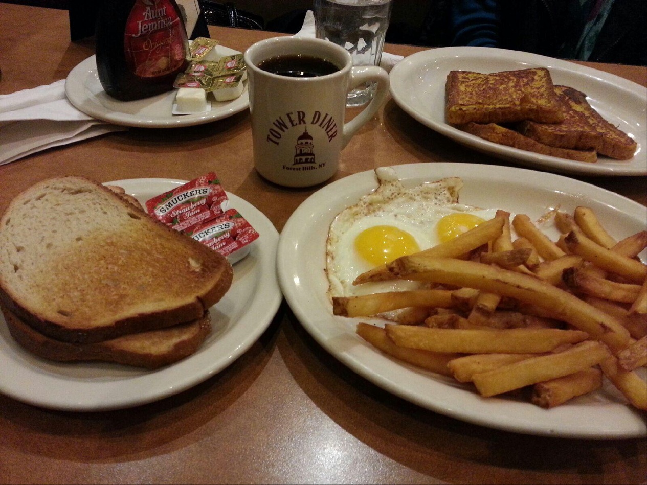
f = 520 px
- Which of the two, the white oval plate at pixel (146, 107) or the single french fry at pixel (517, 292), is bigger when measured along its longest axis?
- The white oval plate.
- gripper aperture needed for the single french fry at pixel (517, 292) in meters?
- 0.011 metres.
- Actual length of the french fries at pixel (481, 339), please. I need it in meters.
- 0.090 metres.
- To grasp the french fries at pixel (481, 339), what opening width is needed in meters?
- 0.011 metres.
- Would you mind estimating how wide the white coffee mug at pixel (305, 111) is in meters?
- 0.075 metres.
